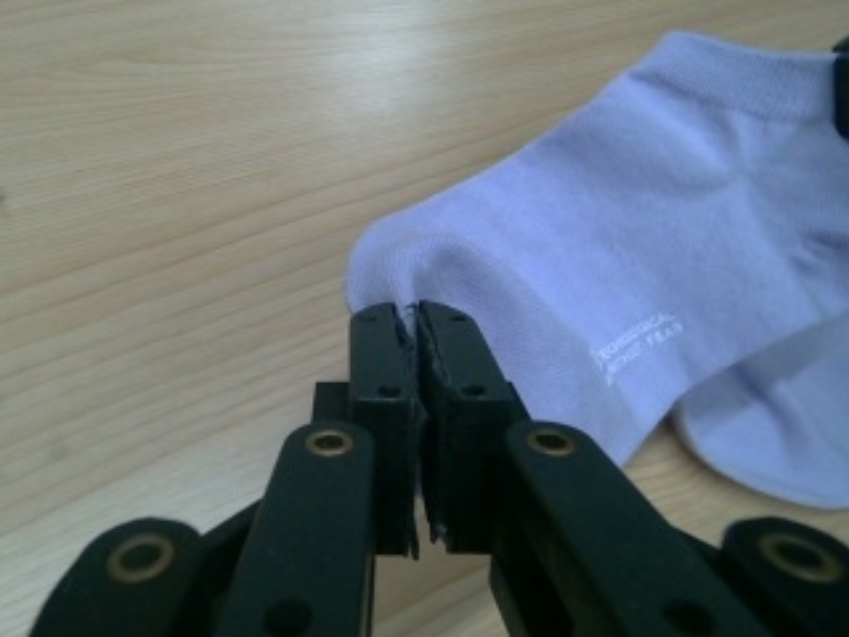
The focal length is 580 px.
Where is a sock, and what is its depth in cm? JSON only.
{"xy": [685, 226], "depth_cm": 15.3}
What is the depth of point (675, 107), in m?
0.154
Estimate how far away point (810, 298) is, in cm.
15.1
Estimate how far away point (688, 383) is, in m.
0.151
